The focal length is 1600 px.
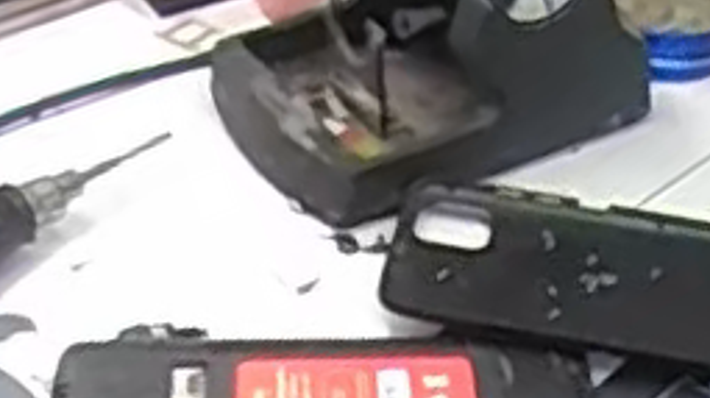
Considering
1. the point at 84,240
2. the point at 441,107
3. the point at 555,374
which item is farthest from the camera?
the point at 441,107

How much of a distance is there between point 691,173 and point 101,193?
0.210 m

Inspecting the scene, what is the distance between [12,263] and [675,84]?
0.269 m

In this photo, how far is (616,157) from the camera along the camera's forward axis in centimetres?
59.9

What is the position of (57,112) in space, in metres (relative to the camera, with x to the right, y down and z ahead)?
(-0.110, -0.032, 0.589)

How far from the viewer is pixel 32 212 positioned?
20.32 inches

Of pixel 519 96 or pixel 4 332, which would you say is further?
pixel 519 96

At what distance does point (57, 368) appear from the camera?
0.480 meters

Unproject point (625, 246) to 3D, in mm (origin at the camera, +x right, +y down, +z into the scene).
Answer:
(89, 16, 525)

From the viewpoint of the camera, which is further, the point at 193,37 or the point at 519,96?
the point at 193,37

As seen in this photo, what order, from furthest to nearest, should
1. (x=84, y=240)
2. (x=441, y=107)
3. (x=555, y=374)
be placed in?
1. (x=441, y=107)
2. (x=84, y=240)
3. (x=555, y=374)

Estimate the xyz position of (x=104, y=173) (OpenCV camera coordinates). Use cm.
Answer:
(-8.6, -0.9, 54.8)

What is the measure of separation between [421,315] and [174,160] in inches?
5.22

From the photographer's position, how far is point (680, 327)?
1.612 ft

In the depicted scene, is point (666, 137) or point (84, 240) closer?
point (84, 240)

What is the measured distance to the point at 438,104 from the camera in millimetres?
590

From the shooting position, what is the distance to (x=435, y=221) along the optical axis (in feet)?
1.751

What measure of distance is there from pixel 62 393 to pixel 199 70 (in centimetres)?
18.6

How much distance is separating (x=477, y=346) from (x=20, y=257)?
15.0 centimetres

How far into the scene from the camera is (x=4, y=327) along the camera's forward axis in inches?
19.57

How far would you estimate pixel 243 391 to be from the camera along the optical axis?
458 millimetres

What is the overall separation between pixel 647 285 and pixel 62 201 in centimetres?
19.2

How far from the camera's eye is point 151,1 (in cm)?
65.2
